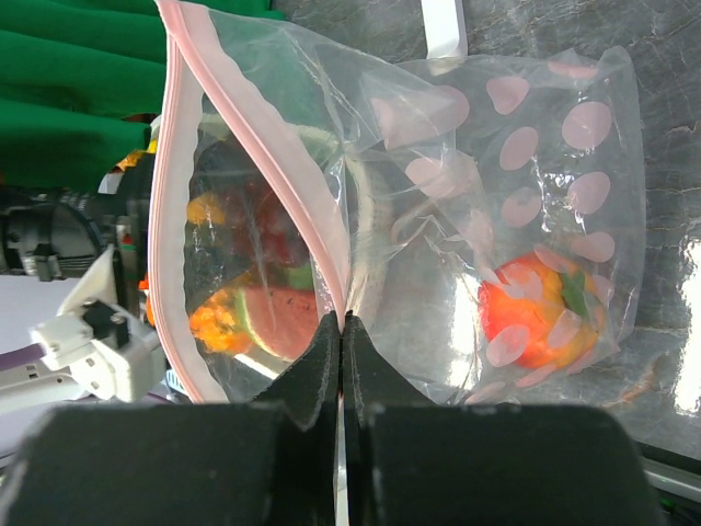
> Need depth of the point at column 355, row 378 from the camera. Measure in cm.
9.0 cm
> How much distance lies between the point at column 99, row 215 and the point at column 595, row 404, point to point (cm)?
37.9 cm
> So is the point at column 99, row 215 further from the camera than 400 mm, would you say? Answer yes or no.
no
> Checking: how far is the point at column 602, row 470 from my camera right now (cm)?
3.0 cm
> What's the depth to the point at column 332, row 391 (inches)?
3.3 in
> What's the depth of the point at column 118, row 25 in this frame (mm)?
400 mm
